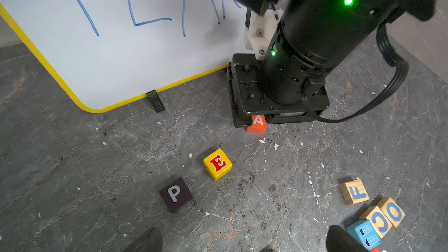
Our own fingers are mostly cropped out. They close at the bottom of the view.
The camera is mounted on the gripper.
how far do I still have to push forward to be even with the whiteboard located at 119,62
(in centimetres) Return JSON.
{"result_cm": 17.0}

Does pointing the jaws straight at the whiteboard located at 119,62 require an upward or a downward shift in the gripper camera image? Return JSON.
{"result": "up"}

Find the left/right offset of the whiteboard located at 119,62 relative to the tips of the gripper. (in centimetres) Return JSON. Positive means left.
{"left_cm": 15.6}

